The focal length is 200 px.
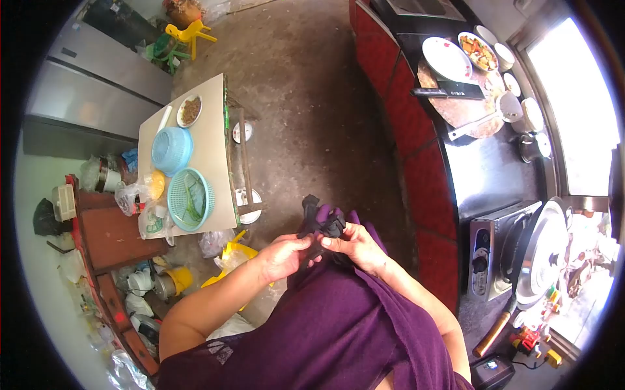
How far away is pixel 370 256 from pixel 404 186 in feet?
3.331

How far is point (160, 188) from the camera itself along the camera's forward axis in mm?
783

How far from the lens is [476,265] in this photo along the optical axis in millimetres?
446

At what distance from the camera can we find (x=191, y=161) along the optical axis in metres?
0.955

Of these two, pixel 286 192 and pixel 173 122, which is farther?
pixel 286 192

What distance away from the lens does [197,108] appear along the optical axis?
776mm

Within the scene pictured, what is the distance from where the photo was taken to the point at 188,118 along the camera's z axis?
78.9cm

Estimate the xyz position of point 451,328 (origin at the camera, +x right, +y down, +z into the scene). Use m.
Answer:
(0.242, 0.249, 0.245)

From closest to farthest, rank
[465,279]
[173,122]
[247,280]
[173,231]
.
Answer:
[247,280] < [465,279] < [173,231] < [173,122]

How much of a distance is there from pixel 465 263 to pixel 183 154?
1.239 meters

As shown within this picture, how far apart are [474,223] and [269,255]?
23.14 inches

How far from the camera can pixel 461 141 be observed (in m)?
0.497

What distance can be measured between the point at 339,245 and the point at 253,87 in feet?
4.979

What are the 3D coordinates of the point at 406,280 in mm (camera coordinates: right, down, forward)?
(155, 156, 310)

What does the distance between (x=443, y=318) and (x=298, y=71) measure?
5.164ft

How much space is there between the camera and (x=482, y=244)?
17.72 inches

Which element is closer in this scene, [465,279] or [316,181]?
[465,279]

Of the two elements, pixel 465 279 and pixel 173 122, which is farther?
pixel 173 122

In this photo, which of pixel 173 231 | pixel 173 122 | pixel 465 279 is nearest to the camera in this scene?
pixel 465 279

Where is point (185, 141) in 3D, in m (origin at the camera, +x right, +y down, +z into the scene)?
(-0.636, -0.247, 0.769)

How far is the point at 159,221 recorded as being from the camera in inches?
30.34

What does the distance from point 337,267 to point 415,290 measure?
0.154 m

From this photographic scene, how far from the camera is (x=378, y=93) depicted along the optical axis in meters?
1.127
